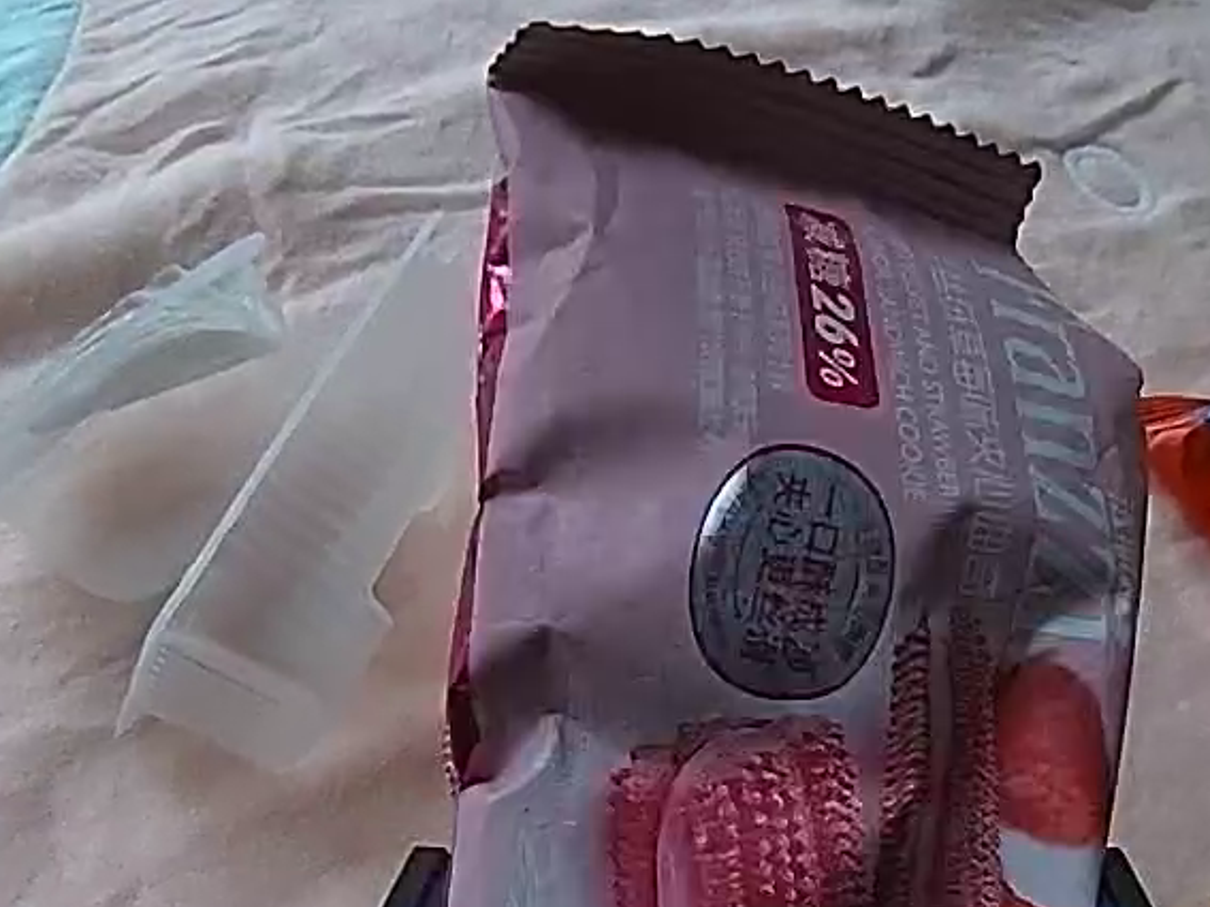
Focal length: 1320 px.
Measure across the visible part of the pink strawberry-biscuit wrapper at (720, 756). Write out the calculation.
True span ≈ 5.8 cm
Edge pixels: (447, 729), (1114, 795)
Span in pixels = sqrt((1114 - 447)^2 + (795 - 729)^2) = 670 px
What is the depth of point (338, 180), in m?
0.274
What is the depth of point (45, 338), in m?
0.236
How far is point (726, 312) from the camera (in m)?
0.110
